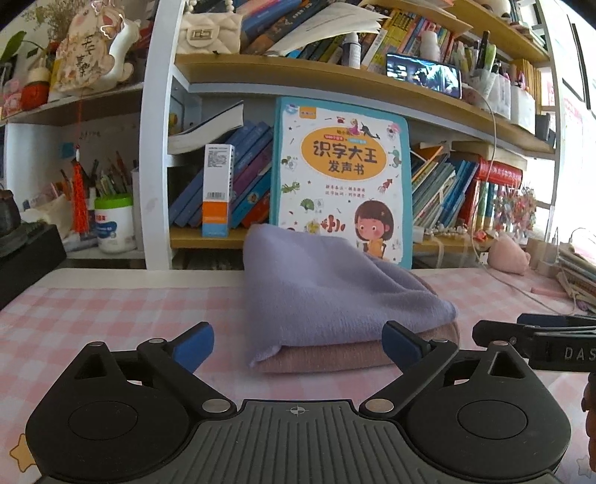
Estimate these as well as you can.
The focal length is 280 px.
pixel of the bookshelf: (335, 78)
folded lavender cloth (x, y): (327, 294)
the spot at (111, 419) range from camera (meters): 0.047
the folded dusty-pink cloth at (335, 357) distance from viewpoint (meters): 0.204
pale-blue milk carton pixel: Not in frame
